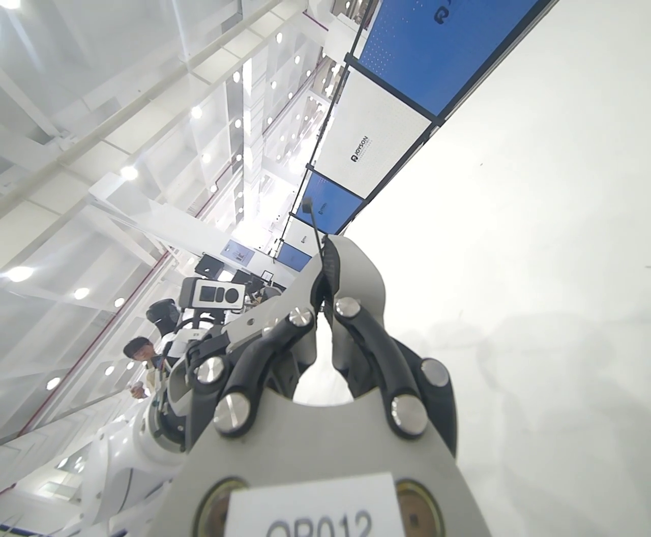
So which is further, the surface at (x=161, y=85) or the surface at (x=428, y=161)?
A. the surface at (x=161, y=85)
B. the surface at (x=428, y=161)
A. the surface at (x=161, y=85)
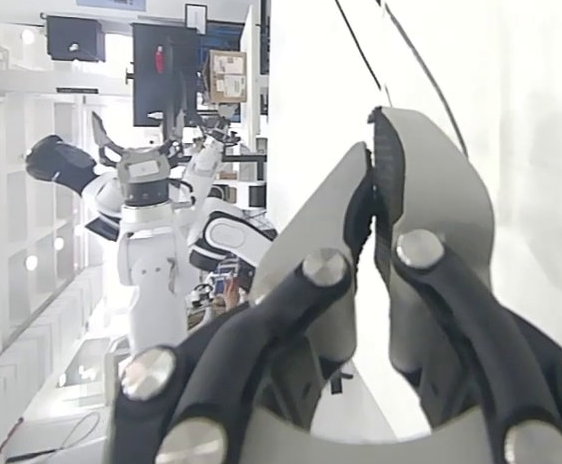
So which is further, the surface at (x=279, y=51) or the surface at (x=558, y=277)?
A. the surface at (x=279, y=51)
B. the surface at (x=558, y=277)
A. the surface at (x=279, y=51)
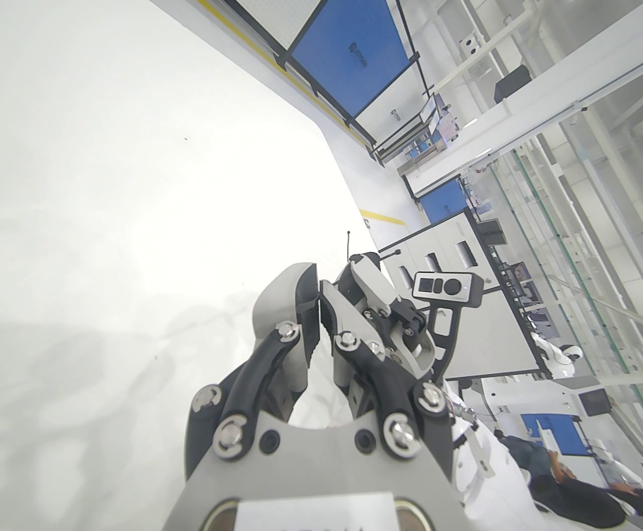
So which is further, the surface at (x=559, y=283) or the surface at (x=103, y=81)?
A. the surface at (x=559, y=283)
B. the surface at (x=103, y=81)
A. the surface at (x=559, y=283)
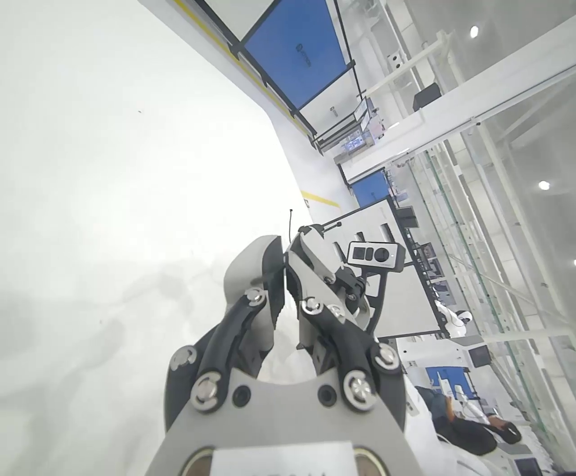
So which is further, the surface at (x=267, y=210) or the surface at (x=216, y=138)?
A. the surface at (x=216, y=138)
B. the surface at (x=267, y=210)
B. the surface at (x=267, y=210)
